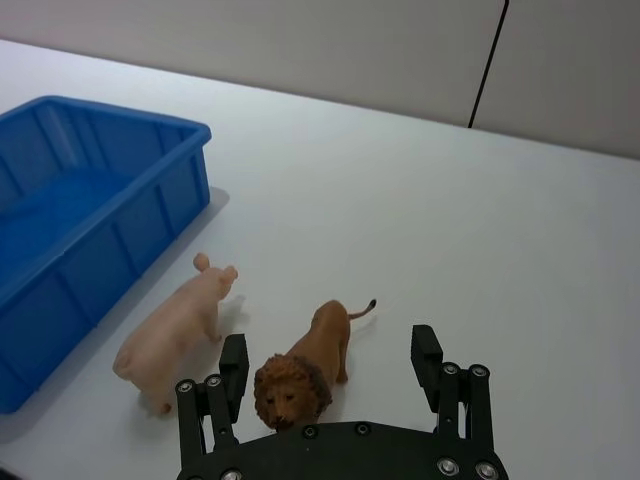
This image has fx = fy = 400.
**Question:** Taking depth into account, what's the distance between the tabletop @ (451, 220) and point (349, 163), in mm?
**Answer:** 128 millimetres

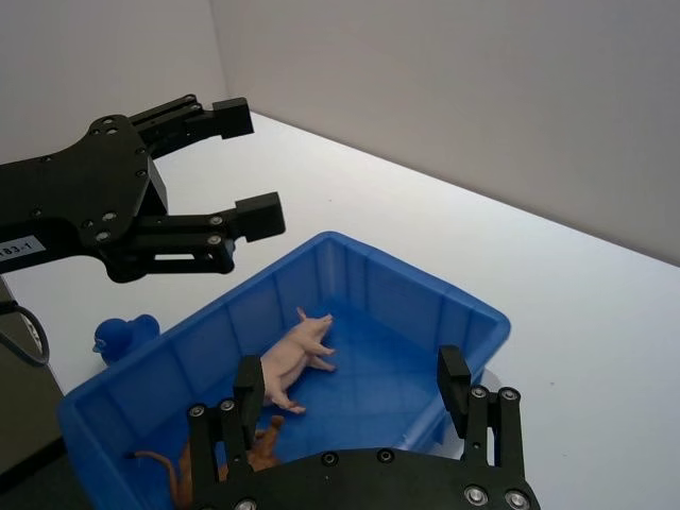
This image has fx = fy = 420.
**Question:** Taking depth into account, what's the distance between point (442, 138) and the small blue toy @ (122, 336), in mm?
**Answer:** 443 millimetres

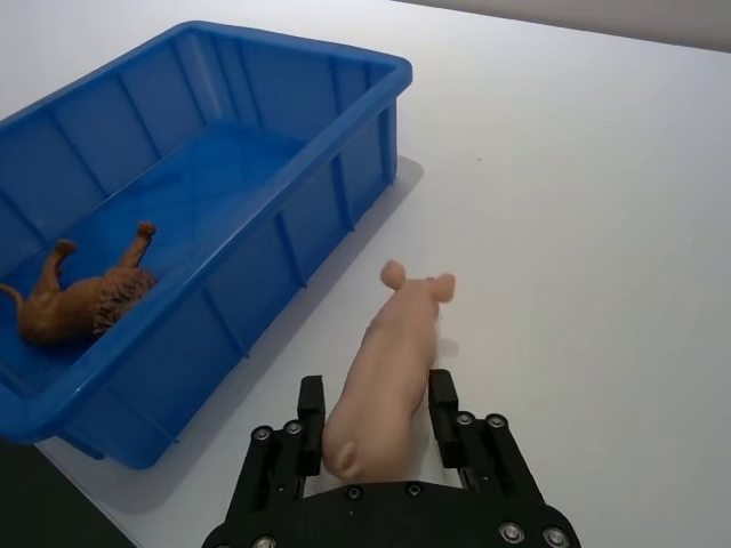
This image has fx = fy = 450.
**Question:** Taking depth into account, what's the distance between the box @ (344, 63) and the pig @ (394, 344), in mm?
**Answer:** 178 millimetres

